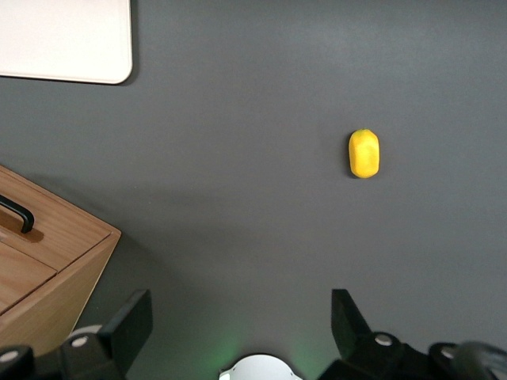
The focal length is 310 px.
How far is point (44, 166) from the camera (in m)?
0.56
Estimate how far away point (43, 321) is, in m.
0.43
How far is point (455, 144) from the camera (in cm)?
52.4
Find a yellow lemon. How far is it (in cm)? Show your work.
Position in the image: (363, 153)
Opposite edges: (364, 129), (364, 178)
Size in the image = 178 − 129 = 49 px
Actual size ≈ 8.1 cm
Depth = focal length × actual size / size in the image = 310 × 8.1 / 49 = 51.2 cm
